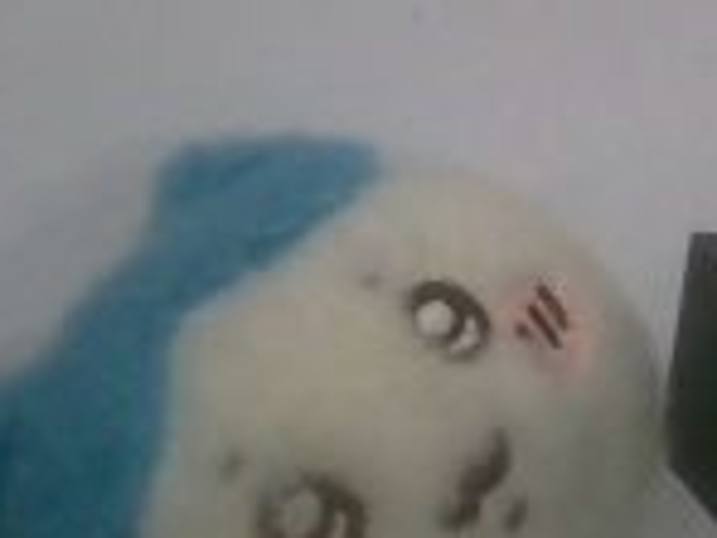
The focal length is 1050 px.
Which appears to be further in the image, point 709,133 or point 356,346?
point 709,133

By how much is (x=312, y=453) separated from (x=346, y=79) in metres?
0.069

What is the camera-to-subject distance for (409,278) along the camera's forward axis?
0.088 metres

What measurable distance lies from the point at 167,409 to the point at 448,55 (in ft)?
0.258

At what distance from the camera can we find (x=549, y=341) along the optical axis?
0.091 meters

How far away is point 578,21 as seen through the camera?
5.87 inches

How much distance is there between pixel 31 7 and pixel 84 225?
33 millimetres

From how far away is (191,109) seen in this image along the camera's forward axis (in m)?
0.131

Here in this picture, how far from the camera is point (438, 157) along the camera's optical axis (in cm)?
13.6

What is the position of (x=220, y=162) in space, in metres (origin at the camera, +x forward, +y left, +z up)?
(0.100, 0.013, 0.010)

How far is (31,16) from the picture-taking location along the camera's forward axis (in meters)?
0.132

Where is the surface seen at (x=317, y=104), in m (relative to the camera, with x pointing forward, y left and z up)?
(0.136, 0.006, 0.021)

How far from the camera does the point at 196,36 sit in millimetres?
136

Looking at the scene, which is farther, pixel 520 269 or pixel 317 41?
pixel 317 41

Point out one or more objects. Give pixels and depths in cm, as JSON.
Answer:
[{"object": "small round plush toy", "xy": [312, 477], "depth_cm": 8.0}]

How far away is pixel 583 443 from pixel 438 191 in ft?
0.080

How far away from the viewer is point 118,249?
0.121 meters

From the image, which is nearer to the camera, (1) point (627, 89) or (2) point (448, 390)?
(2) point (448, 390)
